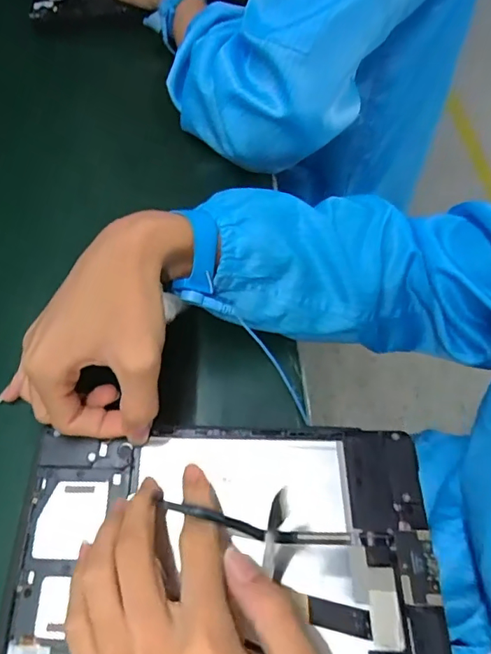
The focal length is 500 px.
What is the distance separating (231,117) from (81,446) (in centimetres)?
28.8

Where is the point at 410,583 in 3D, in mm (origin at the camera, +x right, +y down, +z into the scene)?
(90, 140, 306)

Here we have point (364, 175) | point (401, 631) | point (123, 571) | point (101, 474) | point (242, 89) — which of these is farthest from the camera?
point (364, 175)

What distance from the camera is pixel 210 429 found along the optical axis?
343 millimetres

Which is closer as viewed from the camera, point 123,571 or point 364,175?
point 123,571

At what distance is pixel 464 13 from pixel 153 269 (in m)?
0.49

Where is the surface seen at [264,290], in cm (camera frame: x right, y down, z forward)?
(1.2, -2.7, 35.0)

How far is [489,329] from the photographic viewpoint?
1.238 ft

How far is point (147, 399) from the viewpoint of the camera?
0.985 feet

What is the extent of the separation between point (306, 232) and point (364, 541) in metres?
0.20

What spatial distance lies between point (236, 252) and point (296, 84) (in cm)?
15.7

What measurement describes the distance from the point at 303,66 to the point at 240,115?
0.221ft

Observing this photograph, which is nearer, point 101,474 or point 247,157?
point 101,474

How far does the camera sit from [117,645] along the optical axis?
0.24 metres

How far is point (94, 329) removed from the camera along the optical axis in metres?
0.28

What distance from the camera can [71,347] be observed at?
11.31 inches

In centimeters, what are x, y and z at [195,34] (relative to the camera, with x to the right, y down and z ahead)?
(-4.5, -26.5, 42.4)

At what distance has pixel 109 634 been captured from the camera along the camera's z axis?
0.787 feet

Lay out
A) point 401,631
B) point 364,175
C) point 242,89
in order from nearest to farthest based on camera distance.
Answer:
point 401,631 < point 242,89 < point 364,175

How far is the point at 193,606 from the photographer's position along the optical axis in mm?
241

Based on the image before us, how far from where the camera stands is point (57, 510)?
317 mm

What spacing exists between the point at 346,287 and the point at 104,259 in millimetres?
173

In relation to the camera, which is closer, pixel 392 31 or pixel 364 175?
pixel 392 31
